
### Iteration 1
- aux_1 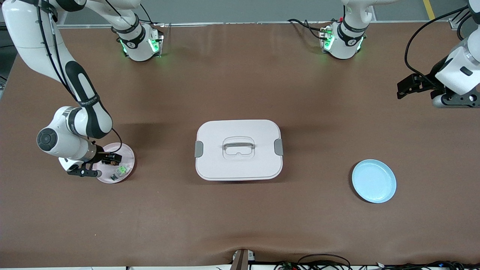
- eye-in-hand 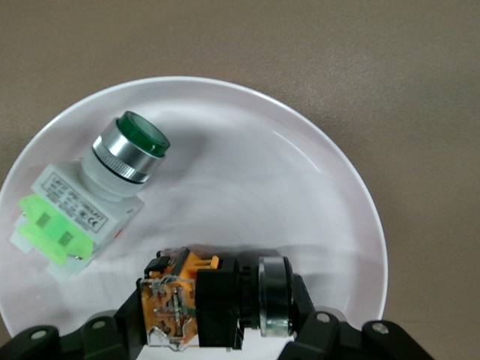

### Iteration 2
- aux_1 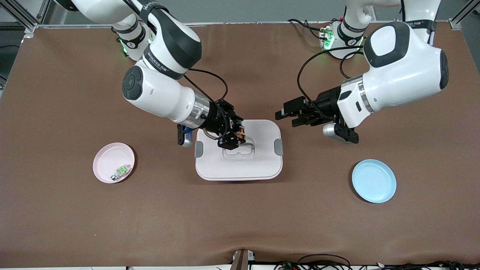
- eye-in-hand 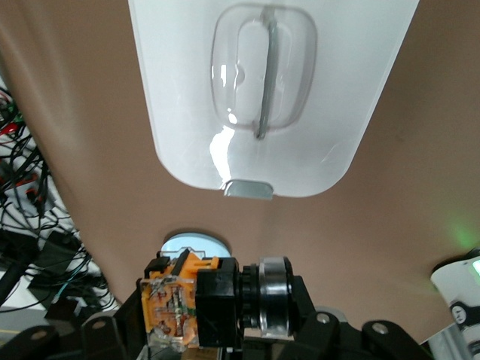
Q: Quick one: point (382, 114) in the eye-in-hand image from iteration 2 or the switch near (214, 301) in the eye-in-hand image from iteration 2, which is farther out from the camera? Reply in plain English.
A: Point (382, 114) in the eye-in-hand image from iteration 2.
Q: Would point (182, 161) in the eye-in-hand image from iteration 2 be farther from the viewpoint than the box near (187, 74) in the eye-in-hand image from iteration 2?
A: Yes
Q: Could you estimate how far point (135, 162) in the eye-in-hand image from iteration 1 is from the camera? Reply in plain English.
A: It's roughly 11.9 cm from the lens.
